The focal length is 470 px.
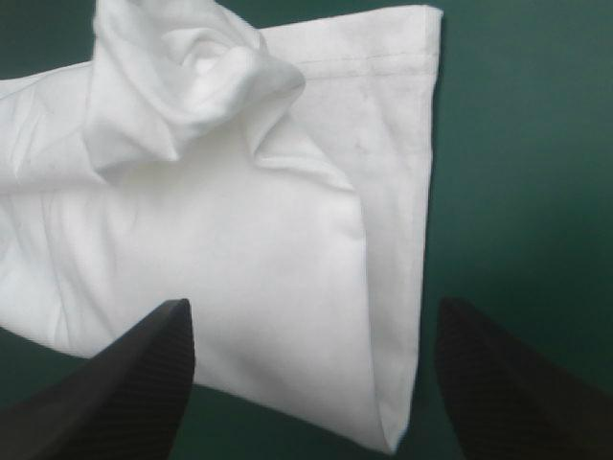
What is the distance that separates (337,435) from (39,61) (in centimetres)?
26.0

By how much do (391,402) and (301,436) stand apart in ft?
0.146

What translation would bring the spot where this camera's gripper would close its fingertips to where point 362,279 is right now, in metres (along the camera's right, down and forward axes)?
(0.018, -0.008, 0.037)

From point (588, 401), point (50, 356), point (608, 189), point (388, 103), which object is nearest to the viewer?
point (588, 401)

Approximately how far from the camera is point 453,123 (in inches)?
6.33

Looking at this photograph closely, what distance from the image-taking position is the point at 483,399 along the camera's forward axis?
93 mm

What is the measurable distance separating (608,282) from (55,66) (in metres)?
0.285

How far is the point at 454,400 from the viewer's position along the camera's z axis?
0.355 feet

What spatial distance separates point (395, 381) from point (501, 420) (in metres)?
0.084

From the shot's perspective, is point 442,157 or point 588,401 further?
point 442,157

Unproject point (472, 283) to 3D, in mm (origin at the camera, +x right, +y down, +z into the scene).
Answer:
(55, 25, 156)

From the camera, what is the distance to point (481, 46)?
0.518 feet

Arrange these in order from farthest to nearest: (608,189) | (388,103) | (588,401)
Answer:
1. (388,103)
2. (608,189)
3. (588,401)

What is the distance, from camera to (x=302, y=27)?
188mm

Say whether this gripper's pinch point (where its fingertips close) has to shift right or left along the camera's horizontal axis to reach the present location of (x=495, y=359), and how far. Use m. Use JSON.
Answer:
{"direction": "right", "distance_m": 0.034}

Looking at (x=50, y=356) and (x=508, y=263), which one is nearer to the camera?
(x=508, y=263)

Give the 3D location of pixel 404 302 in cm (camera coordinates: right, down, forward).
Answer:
(3.5, 3.3, 16.5)

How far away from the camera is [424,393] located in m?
0.163

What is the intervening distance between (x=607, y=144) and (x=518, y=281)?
0.048 meters

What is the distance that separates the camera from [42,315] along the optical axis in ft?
0.855

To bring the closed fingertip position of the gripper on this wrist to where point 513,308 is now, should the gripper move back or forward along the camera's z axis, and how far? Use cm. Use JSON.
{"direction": "forward", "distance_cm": 2.7}

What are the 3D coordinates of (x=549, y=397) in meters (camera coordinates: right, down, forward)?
(0.039, 0.030, 0.076)

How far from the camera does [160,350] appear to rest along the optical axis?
3.89 inches

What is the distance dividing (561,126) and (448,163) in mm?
35

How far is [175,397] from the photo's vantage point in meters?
0.109

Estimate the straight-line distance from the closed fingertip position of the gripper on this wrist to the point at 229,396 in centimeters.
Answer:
10.5
